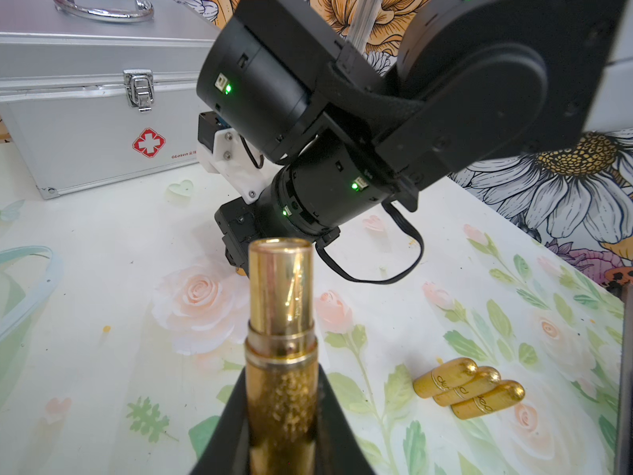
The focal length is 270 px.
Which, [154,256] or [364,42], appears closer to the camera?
[154,256]

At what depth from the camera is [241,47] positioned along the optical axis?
0.12 metres

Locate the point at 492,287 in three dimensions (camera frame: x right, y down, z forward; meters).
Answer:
(0.259, 0.070, 0.438)

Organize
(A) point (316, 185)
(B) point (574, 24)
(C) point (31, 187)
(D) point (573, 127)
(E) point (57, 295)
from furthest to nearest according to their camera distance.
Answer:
(C) point (31, 187)
(E) point (57, 295)
(A) point (316, 185)
(D) point (573, 127)
(B) point (574, 24)

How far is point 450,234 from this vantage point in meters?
0.49

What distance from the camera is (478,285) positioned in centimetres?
43.2

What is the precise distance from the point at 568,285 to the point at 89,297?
2.271ft

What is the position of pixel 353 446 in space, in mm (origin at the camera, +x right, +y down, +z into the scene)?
(7, 41, 58)

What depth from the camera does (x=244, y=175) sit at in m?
0.22

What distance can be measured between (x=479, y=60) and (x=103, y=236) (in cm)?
35.5

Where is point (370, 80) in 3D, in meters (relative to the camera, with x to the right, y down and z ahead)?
(0.028, -0.079, 0.146)

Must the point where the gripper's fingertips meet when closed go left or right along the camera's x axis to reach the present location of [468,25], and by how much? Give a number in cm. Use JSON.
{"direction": "right", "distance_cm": 6.7}

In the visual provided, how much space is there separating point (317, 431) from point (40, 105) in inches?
13.87

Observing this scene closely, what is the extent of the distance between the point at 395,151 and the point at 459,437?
0.929 feet

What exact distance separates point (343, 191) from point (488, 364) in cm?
31.0

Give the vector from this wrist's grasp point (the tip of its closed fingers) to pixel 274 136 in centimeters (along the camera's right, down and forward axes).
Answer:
(-1.2, -10.0, 4.9)

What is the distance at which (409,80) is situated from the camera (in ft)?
0.39

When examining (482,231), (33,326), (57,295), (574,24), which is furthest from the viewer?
(482,231)

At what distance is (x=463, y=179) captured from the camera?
681 mm

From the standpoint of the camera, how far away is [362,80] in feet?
0.45

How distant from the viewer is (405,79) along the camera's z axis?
0.12 metres

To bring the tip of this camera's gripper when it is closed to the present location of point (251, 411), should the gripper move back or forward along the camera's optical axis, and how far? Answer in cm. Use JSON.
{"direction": "back", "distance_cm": 3.0}

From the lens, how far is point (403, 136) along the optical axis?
4.80 inches

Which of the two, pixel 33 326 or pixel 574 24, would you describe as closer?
pixel 574 24

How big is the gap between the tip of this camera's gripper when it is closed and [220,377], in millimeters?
176

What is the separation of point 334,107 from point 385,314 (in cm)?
26.2
